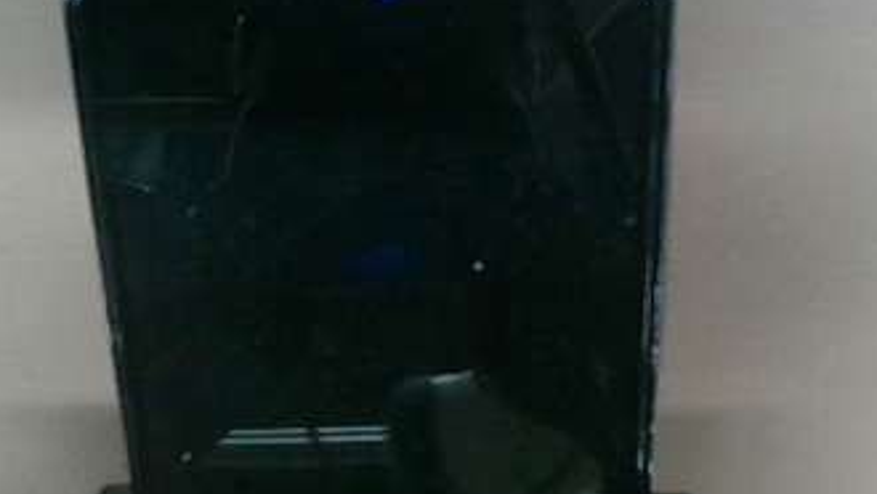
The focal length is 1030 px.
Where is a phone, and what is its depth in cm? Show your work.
Position in the image: (376, 155)
Edge pixels: (115, 362), (652, 362)
Size in the image = 652 - 115 = 537 px
Real size: about 6.9 cm
Distance from the camera = focal length * real size / size in the image = 1030 * 6.9 / 537 = 13.2 cm
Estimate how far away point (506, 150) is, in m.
0.12
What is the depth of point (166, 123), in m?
0.12
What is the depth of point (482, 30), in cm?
12.0
